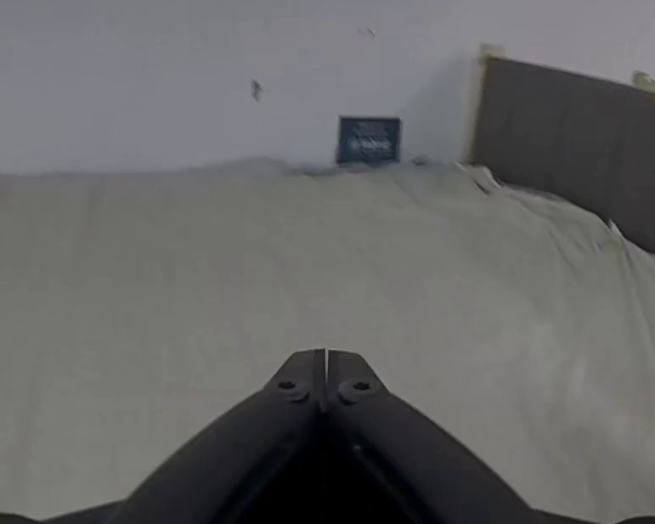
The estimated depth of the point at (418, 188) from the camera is 1.04 meters.
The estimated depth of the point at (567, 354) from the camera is 0.55 meters.
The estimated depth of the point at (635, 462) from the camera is 0.40 meters.
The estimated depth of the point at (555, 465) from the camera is 0.41 meters.
